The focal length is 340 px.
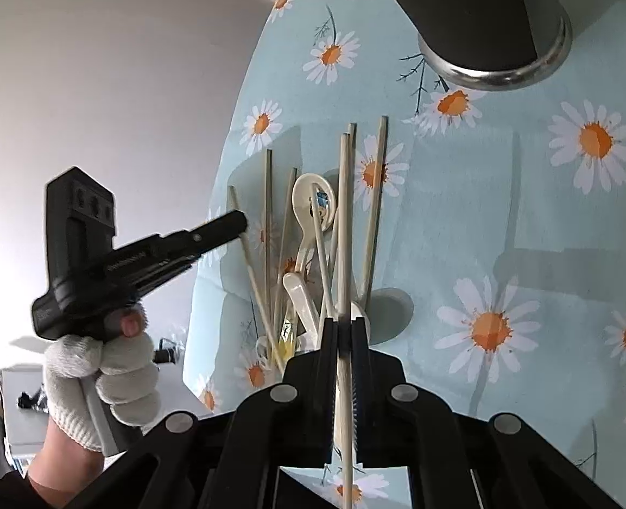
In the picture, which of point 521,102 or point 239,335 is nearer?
point 521,102

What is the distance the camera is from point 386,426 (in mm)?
72

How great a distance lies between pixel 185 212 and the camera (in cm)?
147.0

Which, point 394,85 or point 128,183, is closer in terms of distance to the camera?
point 394,85

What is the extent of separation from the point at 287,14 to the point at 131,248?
12.44 inches

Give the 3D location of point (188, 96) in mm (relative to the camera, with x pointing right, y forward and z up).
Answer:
(-573, 1304, 696)

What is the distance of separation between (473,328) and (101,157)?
1.383 meters

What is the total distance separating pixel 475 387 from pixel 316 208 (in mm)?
171

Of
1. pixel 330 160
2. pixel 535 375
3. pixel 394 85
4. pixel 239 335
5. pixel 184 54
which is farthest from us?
pixel 184 54

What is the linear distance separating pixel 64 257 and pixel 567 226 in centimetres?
31.9

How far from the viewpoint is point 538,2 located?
109 mm

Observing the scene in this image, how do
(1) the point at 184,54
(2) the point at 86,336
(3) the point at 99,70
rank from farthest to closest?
1. (1) the point at 184,54
2. (3) the point at 99,70
3. (2) the point at 86,336

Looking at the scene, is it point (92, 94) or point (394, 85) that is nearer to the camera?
point (394, 85)

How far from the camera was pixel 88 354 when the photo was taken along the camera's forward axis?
186 millimetres

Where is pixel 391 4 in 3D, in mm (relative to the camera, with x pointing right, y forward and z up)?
(65, 230, 223)

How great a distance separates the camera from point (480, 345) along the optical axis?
177mm

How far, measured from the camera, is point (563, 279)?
0.483 ft

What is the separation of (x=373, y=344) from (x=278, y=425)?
0.160 metres

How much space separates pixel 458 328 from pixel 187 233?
0.619ft

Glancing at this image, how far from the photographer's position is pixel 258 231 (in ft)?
1.002

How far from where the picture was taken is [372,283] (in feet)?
0.746

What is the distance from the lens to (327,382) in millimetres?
84

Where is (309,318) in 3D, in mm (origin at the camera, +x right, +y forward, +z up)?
(-3, 242, -47)
